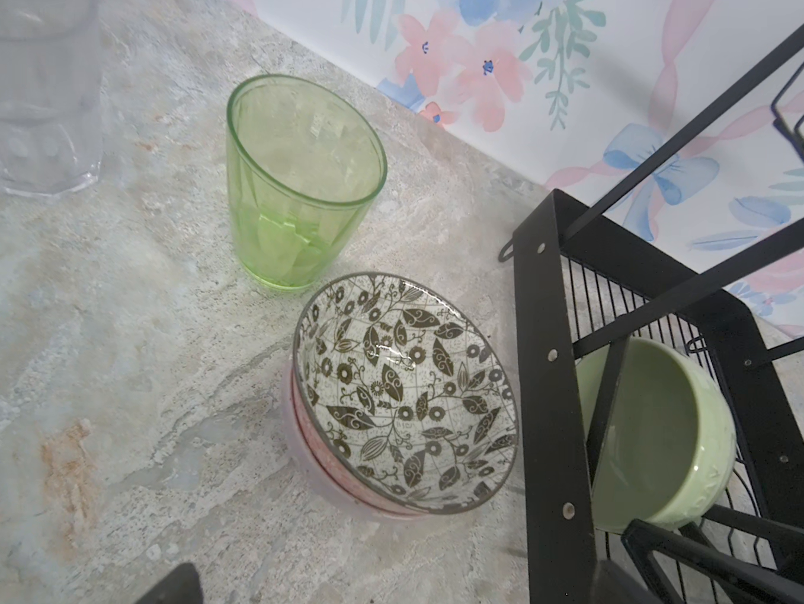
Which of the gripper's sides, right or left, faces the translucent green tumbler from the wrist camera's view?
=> Left
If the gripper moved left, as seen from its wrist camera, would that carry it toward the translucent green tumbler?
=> Yes
